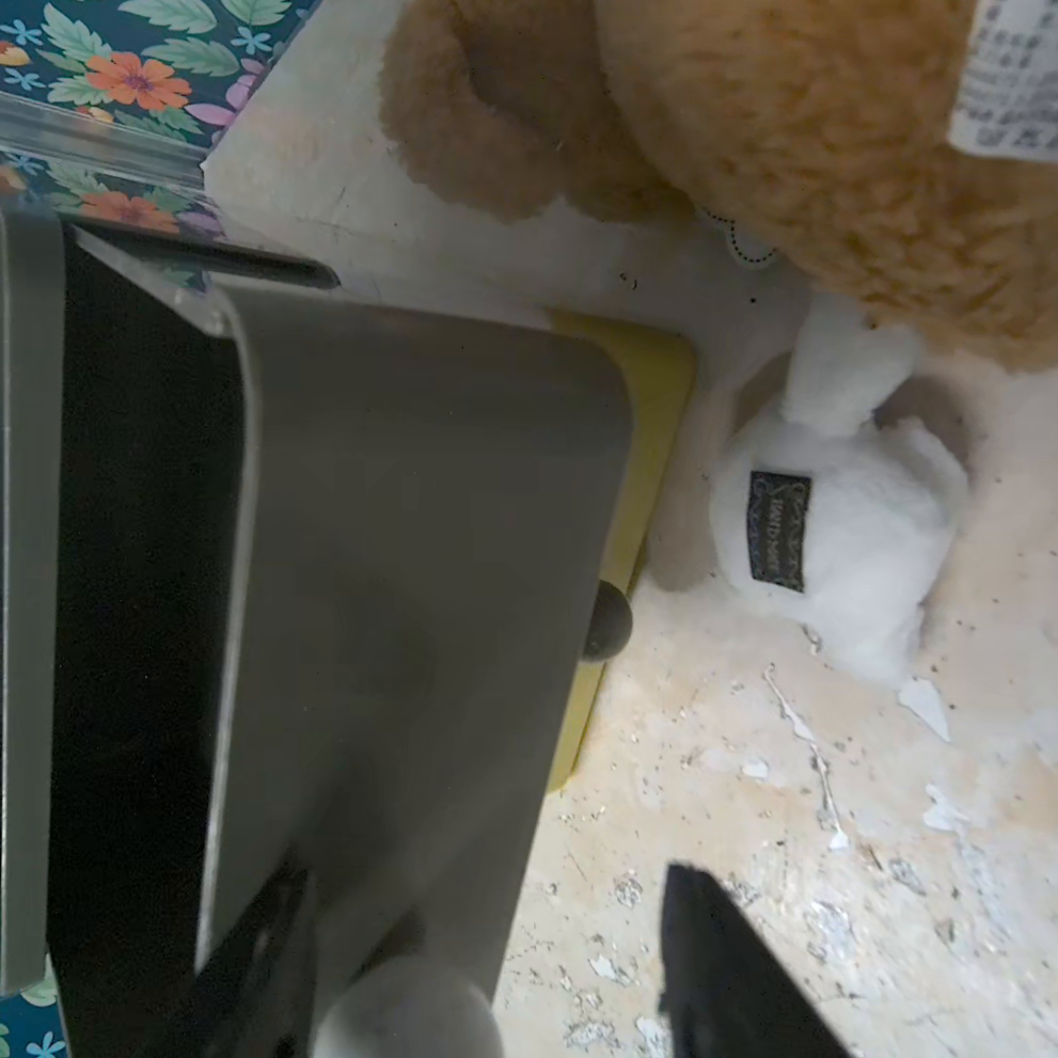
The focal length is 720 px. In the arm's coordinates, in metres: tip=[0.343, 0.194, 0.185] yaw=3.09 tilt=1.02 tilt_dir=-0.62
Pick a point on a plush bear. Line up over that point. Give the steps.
Plush bear: pixel (796, 154)
Spot straight below the gripper: (985, 709)
Offset right in the image ≈ 0.016 m (as if seen from straight overhead; perspective puts the point's pixel left of the landing spot)
Offset up in the image ≈ 0.102 m
Image right, in the arm's axes = (cos(yaw), sin(yaw)) = (cos(3.09), sin(3.09)) = (-0.999, 0.052)
Image up, in the arm's axes = (-sin(yaw), cos(yaw)) = (-0.052, -0.999)
Move = offset right · image right + offset up · image up = 0.016 · (-0.999, 0.052) + 0.102 · (-0.052, -0.999) = (-0.021, -0.101) m
New position = tip + move = (0.343, 0.194) + (-0.021, -0.101) = (0.322, 0.093) m
Length of the move = √((-0.021)² + (-0.101)²) = 0.103 m
Lined up before the move (within 0.02 m)? 0.103 ≥ 0.02, so no
